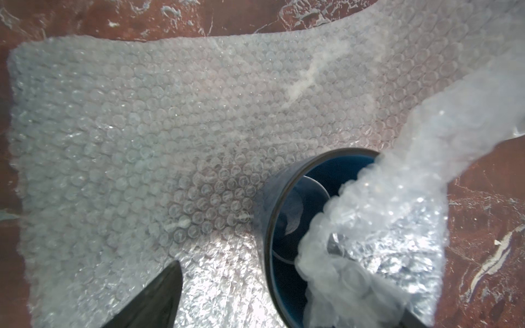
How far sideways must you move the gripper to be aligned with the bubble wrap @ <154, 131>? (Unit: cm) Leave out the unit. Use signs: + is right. -8.9
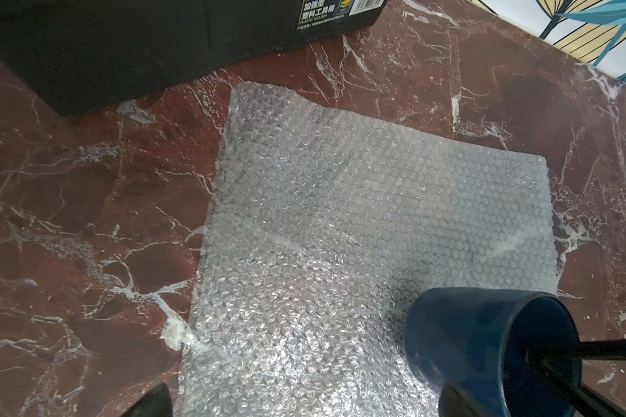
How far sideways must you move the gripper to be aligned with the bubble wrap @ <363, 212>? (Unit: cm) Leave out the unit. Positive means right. 6.1
